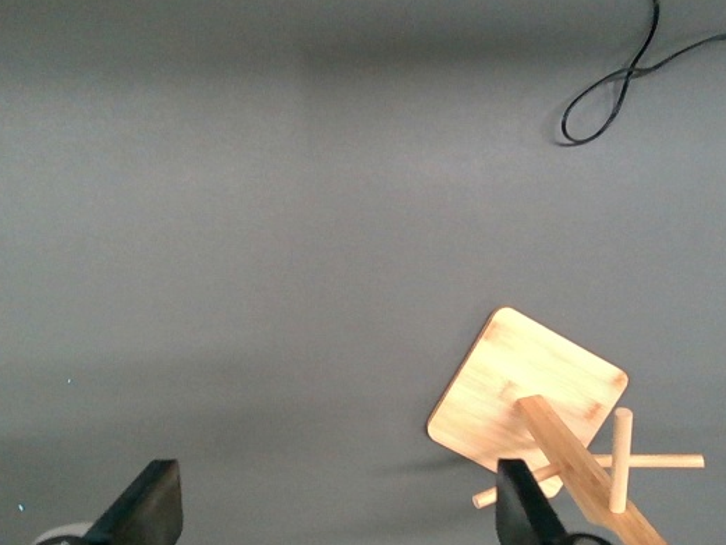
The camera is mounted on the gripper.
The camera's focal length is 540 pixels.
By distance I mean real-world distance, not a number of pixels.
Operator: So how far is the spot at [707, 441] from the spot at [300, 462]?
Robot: Around 44.0 centimetres, point to point.
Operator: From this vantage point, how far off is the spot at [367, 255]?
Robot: Looks like 55.2 centimetres.
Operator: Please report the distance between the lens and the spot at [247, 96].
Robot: I'd say 53.5 centimetres.
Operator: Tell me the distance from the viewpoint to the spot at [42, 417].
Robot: 57.5 centimetres or so.
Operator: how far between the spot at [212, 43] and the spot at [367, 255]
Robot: Looks like 25.6 centimetres.
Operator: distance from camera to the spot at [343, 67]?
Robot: Maybe 53.1 centimetres.
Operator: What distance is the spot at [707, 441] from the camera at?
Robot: It's about 57.2 centimetres away.
